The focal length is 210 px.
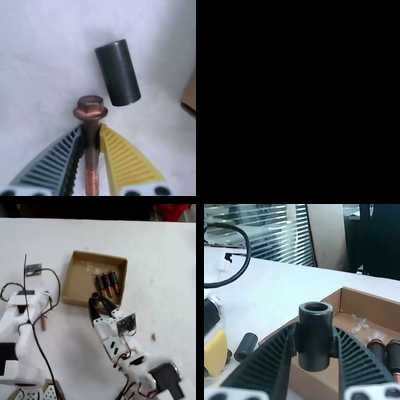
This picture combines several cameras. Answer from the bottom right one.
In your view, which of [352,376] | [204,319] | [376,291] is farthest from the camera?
[376,291]

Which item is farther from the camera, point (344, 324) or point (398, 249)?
point (398, 249)

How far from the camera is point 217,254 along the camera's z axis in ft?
0.771

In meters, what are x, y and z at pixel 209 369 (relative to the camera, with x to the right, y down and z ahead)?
(-0.087, 0.064, 0.211)

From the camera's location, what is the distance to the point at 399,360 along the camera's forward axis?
0.201 m

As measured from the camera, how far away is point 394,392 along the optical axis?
0.237ft

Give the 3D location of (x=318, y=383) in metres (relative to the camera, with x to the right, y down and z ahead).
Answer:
(0.014, 0.067, 0.173)

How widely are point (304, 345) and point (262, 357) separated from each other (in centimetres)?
2.6

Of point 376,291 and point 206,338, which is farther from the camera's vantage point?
point 376,291

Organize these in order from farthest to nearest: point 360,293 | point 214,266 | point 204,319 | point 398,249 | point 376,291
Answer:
1. point 398,249
2. point 376,291
3. point 360,293
4. point 214,266
5. point 204,319

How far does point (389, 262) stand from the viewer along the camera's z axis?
2.255 feet

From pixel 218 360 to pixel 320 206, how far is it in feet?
4.454

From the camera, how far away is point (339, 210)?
160.4 cm

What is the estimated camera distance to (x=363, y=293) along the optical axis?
0.936 feet

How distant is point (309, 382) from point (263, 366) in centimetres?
9.9

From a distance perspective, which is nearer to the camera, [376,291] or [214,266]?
[214,266]

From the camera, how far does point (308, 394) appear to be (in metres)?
0.189

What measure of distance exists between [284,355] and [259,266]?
0.511 metres

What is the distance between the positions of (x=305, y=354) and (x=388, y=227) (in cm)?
64.2

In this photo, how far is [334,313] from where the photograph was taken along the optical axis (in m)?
0.315

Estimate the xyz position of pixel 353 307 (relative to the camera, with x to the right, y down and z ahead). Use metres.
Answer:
(0.076, 0.009, 0.303)

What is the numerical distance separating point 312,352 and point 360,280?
1.201ft

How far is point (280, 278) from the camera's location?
19.46 inches
